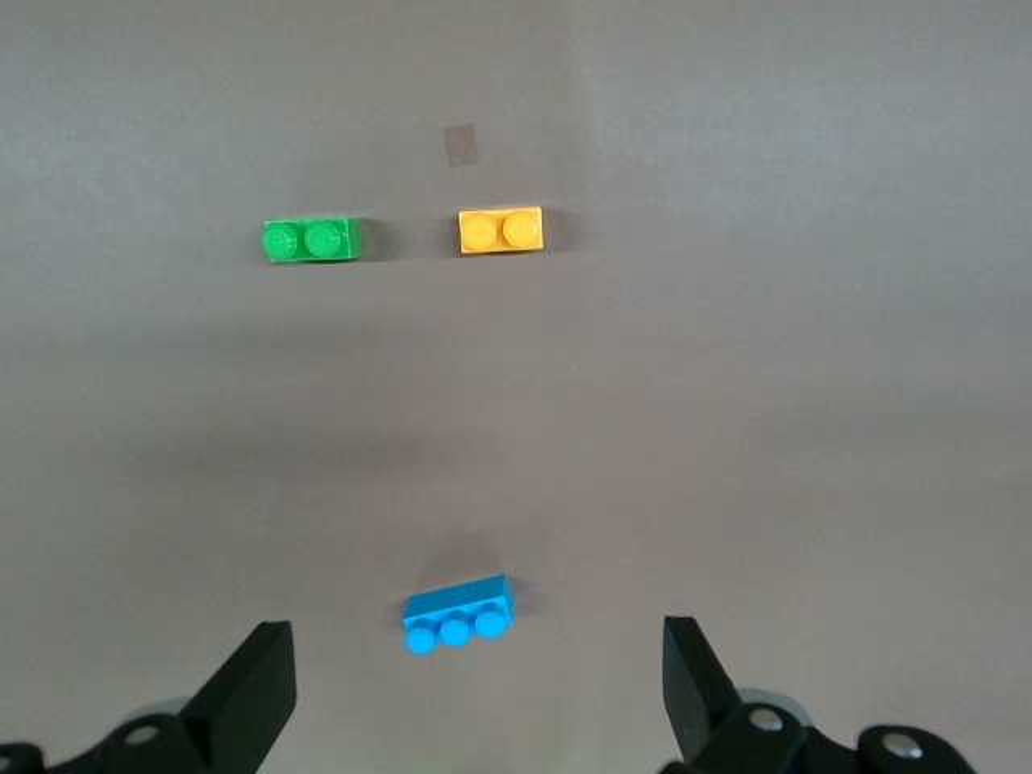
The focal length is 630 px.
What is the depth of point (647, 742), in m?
0.642
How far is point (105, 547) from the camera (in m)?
0.583
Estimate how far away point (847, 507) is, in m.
0.570
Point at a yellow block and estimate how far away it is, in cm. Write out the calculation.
Pixel: (486, 229)
Edges: (460, 232), (543, 228)
Size in pixels = sqrt((543 - 460)**2 + (232 - 228)**2) = 83 px
True size ~ 6.1 cm
Distance from the camera = focal length * true size / size in pixels = 630 * 6.1 / 83 = 46.3 cm
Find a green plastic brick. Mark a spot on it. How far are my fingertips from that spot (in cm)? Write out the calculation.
Where the fingertips would meet: at (481, 630), depth ~ 16.4 cm
Green plastic brick: at (313, 237), depth ~ 46.2 cm
Forward = object depth - fingertip depth = 46.2 - 16.4 = 29.8 cm
Right of the fingertips ~ -14.3 cm
Down from the fingertips ~ -17.8 cm
Distance = sqrt(forward**2 + right**2 + down**2) = sqrt(29.8**2 + (-14.3)**2 + (-17.8)**2) = 37.5 cm
